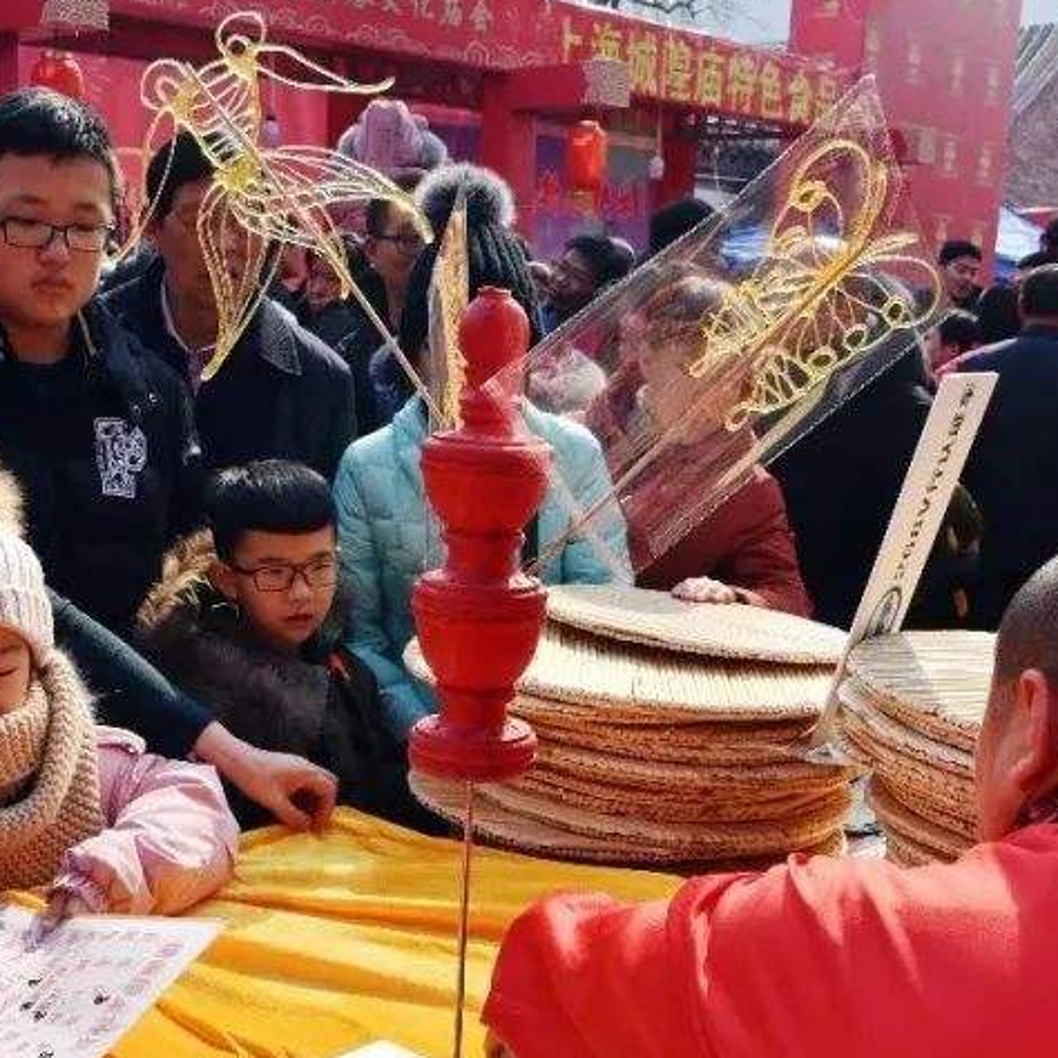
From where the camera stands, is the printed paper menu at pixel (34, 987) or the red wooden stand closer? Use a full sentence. The printed paper menu at pixel (34, 987) and the red wooden stand differ in depth, and the closer of them is the red wooden stand.
